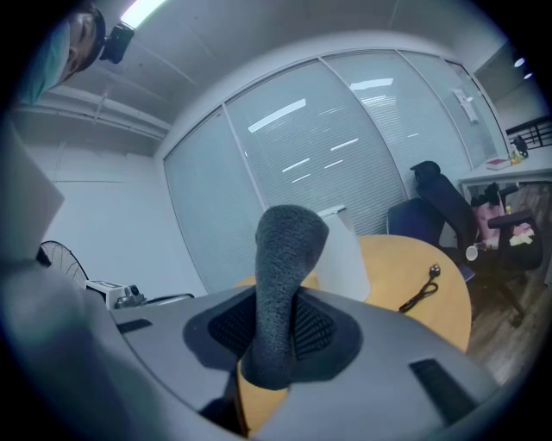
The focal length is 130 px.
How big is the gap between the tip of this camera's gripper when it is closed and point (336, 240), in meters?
0.212

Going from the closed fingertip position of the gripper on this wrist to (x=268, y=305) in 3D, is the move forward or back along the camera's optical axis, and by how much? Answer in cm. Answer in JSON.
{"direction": "back", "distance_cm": 2.4}

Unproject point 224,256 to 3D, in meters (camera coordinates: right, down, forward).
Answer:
(-0.495, 0.356, 1.184)

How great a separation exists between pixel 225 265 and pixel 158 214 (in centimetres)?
99.5

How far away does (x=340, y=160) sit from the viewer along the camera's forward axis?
846 mm

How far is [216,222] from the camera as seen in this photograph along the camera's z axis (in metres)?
1.171

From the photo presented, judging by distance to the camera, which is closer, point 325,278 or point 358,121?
point 325,278

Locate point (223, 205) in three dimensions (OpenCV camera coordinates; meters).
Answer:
(-0.473, -0.127, 1.128)

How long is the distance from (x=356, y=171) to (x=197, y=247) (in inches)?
64.25

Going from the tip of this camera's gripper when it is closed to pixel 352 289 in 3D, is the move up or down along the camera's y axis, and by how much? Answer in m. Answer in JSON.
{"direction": "down", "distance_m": 0.114}

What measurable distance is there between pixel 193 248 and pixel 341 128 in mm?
1809

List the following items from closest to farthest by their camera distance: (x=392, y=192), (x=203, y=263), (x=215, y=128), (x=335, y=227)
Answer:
(x=335, y=227)
(x=392, y=192)
(x=215, y=128)
(x=203, y=263)

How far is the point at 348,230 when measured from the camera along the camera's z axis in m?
0.272

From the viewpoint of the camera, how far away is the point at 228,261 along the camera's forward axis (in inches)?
46.41

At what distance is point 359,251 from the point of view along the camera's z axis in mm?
285

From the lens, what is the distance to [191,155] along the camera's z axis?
46.69 inches

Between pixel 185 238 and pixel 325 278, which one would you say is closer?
pixel 325 278

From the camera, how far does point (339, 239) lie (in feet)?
0.874

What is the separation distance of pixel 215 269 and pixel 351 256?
133.4 cm

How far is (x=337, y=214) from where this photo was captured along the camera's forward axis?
26.4cm

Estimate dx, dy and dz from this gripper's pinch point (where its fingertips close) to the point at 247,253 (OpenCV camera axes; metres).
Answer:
(-0.240, 0.249, 1.005)

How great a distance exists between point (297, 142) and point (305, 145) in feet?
0.242

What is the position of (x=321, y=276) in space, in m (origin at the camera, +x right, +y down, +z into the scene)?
(0.110, 0.141, 0.294)

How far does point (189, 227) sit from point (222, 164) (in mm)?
780

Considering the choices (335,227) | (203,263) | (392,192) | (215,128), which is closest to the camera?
(335,227)

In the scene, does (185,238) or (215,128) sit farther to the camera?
(185,238)

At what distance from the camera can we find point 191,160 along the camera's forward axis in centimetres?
119.3
